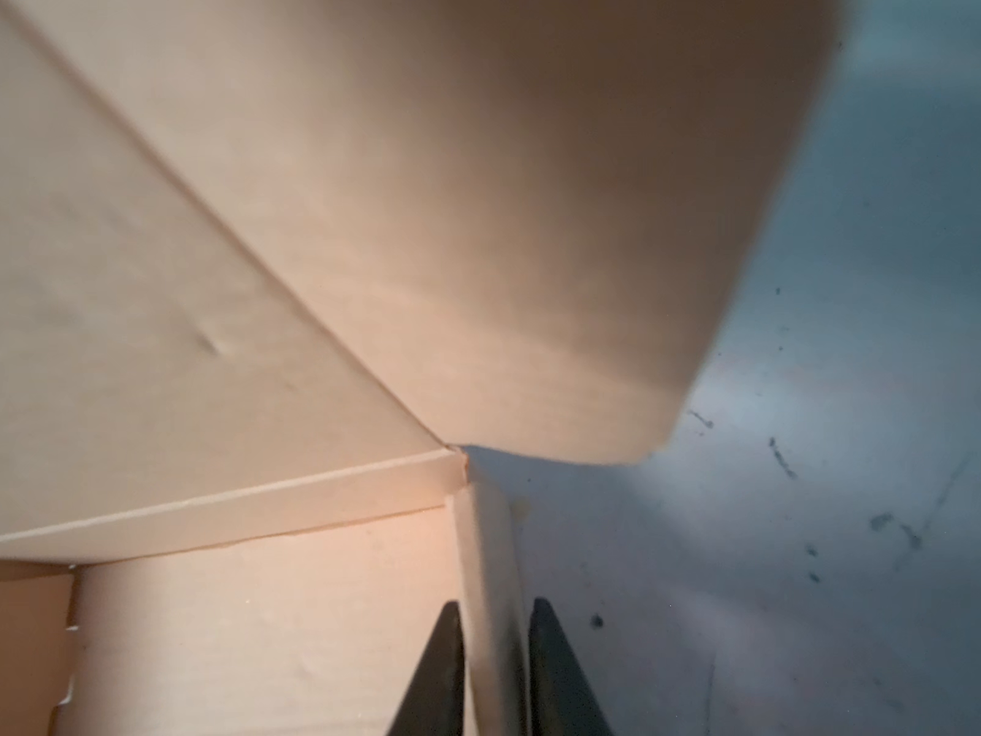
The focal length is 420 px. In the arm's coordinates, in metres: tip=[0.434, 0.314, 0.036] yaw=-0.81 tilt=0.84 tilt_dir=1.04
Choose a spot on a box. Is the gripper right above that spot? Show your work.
Box: at (286, 246)
Where the gripper would land: (485, 622)
Gap right in the picture ≈ 0.002 m
Gap up in the picture ≈ 0.043 m
Picture right, in the arm's axes = (cos(yaw), sin(yaw)) = (cos(-0.81), sin(-0.81)) = (0.689, -0.724)
Picture up, in the arm's axes = (-sin(yaw), cos(yaw)) = (0.724, 0.689)
Move = gap right × picture right + gap up × picture up = 0.002 × (0.689, -0.724) + 0.043 × (0.724, 0.689) = (0.033, 0.028) m
New position = tip + move = (0.434, 0.314) + (0.033, 0.028) = (0.467, 0.342) m
Length of the move = √(0.033² + 0.028²) = 0.043 m
Lined up (within 0.02 m)? 0.043 ≥ 0.02, so no
